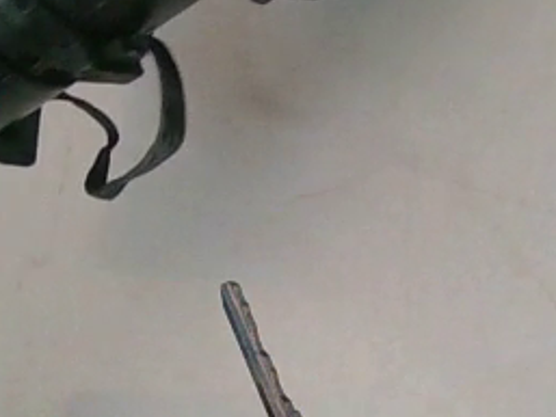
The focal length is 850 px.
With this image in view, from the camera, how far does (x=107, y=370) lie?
40.2 cm

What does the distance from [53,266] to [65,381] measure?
3.01 inches

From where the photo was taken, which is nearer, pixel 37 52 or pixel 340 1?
pixel 37 52

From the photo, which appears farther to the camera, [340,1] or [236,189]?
[236,189]

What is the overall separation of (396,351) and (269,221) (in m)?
0.083

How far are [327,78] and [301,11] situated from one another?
33 mm

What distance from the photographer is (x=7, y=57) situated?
222mm

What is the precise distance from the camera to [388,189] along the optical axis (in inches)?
9.17

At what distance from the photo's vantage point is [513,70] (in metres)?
0.197

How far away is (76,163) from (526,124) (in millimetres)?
341

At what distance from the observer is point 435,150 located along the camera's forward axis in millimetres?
217

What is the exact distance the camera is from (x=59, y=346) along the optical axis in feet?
1.539

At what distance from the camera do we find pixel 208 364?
0.312m

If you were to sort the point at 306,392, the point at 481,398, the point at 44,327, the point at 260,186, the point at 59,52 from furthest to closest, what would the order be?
1. the point at 44,327
2. the point at 260,186
3. the point at 306,392
4. the point at 59,52
5. the point at 481,398

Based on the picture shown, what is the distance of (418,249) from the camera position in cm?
21.8

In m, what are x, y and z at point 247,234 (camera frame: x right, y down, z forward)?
(-0.010, 0.009, 0.301)

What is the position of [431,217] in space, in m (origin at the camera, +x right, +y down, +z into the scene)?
(0.039, 0.002, 0.216)
